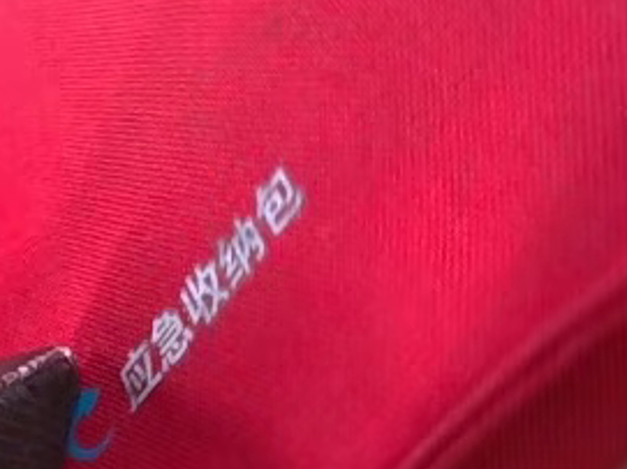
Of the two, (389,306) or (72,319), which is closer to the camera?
(389,306)

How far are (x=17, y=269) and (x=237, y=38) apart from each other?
4.3 centimetres

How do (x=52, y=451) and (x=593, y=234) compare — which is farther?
(x=52, y=451)

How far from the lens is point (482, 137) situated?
0.248ft

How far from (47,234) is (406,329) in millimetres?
59

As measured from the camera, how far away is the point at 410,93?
0.273 ft

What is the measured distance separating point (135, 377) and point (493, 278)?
4.3cm

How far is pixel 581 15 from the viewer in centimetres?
7.2

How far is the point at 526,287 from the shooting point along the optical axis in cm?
6.8

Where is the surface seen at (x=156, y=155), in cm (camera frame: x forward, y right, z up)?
(10.6, -1.8, 0.9)

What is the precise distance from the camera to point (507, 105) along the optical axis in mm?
75

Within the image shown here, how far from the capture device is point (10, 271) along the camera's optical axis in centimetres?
11.9

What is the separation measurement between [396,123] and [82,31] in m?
0.063

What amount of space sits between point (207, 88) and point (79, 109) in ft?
0.084

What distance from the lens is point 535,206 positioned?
0.229ft

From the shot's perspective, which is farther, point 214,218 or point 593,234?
point 214,218

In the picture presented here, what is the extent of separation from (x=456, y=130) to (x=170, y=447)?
0.042 meters

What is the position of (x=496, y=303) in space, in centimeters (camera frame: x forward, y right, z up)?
(6.9, 1.4, -0.5)

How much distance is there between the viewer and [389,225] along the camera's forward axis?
0.081m

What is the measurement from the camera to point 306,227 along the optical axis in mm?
88

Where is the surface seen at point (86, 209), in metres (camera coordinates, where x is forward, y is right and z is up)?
(0.111, -0.028, 0.003)
